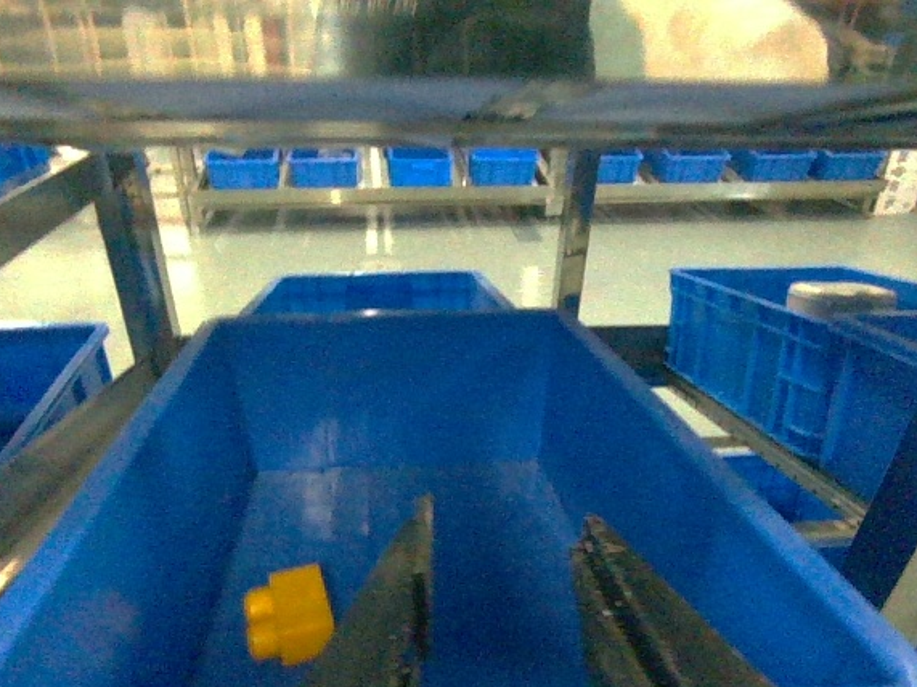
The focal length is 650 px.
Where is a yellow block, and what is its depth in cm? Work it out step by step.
Pixel: (286, 617)
Endpoints: (277, 571), (298, 664)
Size in pixels = √((298 - 277)² + (664 - 571)²) = 95 px
Physical size ≈ 6.8 cm
Depth = focal length · physical size / size in pixels = 650 · 6.8 / 95 = 46.5 cm
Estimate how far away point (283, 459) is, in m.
0.677
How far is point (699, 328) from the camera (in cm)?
98.3
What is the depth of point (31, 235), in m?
0.715
